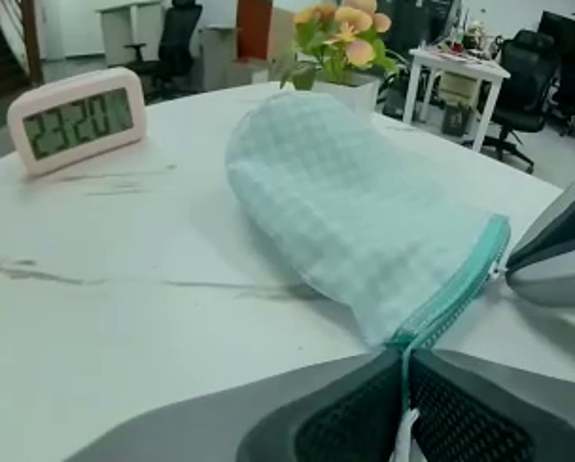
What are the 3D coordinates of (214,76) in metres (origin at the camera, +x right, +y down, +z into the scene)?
(-0.811, -1.508, 2.800)

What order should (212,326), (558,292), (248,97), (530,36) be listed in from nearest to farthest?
(558,292) < (212,326) < (248,97) < (530,36)

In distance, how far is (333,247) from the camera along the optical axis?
0.494 feet

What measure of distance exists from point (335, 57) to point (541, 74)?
2.345m

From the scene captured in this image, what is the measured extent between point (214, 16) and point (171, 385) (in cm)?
355.2

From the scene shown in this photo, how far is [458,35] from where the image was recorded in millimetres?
1800

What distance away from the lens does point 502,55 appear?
5.083 ft

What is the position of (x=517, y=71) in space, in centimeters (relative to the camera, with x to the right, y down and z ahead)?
(164.5, -125.9, 148.2)

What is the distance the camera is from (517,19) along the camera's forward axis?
244.2 centimetres

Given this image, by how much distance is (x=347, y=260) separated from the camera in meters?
0.146

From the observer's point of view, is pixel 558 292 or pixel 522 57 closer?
pixel 558 292

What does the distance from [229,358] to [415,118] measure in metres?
2.931

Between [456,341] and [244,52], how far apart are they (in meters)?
3.280

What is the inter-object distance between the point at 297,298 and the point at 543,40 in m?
2.642

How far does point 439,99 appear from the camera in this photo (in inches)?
106.74

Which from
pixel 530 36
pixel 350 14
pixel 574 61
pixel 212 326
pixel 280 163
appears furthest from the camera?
pixel 574 61

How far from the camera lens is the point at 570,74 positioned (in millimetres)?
2158

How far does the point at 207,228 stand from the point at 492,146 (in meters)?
2.517

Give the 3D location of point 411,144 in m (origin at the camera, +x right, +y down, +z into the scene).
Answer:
(0.136, -0.100, 0.295)

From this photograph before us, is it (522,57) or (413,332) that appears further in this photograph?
(522,57)

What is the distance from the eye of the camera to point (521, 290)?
112 mm

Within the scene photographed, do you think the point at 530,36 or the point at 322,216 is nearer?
the point at 322,216

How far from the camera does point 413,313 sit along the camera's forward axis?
126mm
